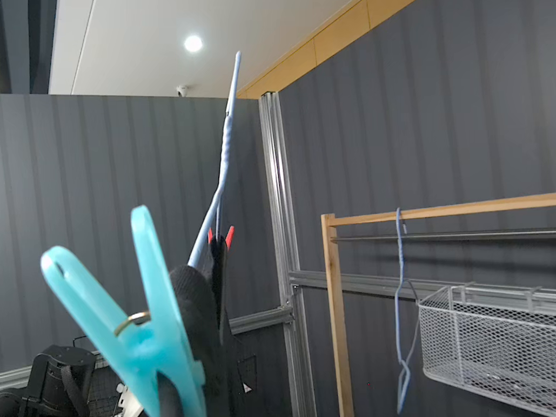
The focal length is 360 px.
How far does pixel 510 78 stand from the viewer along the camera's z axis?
2.150 ft

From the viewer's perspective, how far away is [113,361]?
0.244 feet

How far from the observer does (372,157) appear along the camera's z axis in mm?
840

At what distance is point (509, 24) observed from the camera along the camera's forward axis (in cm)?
65.4

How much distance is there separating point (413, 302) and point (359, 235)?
0.168 m

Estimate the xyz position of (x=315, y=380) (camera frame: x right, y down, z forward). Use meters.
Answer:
(0.091, 0.435, 1.011)

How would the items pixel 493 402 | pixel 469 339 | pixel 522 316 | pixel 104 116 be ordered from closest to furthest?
pixel 469 339
pixel 522 316
pixel 493 402
pixel 104 116

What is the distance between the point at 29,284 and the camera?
2.107ft

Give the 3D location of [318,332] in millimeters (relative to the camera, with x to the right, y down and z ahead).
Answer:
(95, 304, 991)

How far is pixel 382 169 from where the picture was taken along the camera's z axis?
819mm

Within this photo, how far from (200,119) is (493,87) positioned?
571mm

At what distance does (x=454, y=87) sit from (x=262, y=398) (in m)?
0.767

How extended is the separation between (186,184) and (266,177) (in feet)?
0.782

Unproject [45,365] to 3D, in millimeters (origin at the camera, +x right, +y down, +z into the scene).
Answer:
(-265, 169, 354)

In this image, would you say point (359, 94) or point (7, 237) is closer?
point (7, 237)

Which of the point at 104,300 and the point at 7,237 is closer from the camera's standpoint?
the point at 104,300

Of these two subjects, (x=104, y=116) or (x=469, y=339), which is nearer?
(x=469, y=339)

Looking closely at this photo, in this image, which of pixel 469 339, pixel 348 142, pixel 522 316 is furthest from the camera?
pixel 348 142

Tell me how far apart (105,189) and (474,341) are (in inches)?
27.84

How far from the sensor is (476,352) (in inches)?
22.66

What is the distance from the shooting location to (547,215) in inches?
25.03

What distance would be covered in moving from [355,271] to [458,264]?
21.7 cm

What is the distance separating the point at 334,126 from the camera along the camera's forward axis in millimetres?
906
